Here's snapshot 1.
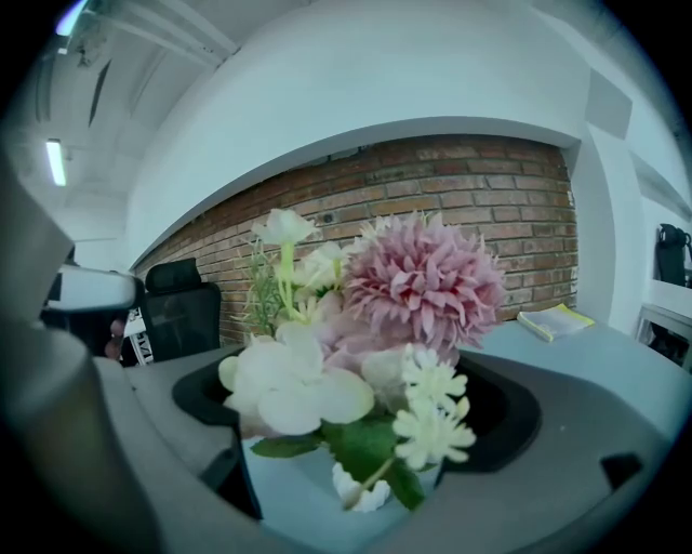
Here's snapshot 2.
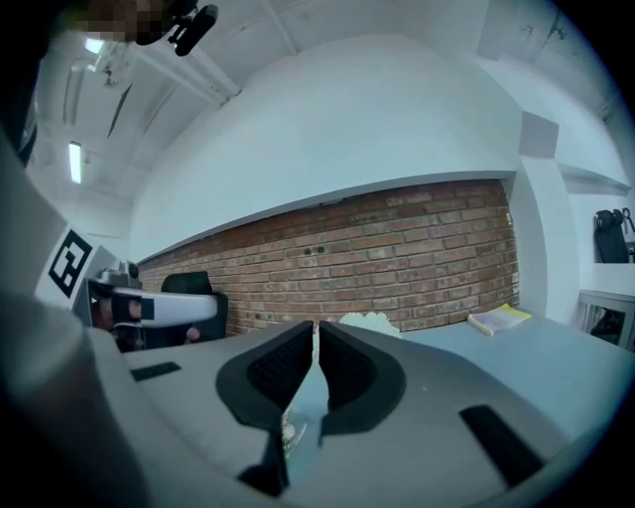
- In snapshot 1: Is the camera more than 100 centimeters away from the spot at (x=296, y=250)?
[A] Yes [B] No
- [B]
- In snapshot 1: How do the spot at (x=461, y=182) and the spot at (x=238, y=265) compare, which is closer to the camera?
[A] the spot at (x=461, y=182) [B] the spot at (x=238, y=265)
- [A]
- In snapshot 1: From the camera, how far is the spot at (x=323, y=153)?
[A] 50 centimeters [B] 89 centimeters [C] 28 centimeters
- [A]
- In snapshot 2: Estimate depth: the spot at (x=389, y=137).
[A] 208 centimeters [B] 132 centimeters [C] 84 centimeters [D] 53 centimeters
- [D]
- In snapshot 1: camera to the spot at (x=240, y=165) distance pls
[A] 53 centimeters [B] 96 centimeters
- [A]
